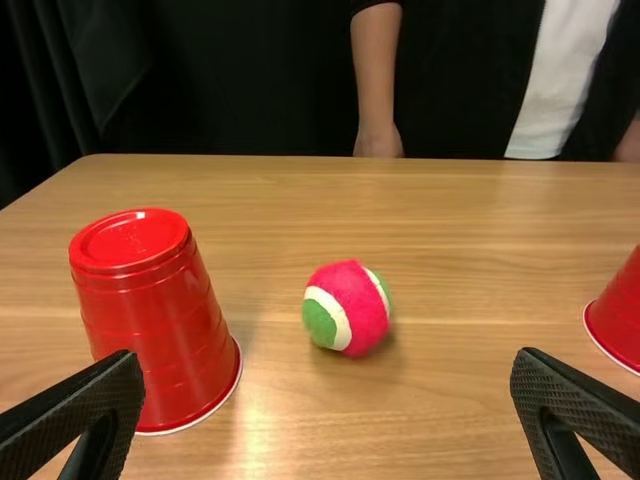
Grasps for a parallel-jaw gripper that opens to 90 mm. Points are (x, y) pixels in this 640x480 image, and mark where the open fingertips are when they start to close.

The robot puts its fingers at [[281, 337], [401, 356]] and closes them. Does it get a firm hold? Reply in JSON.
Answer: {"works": false, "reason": "slips"}

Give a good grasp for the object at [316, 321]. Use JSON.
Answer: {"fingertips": [[293, 294], [407, 328]]}

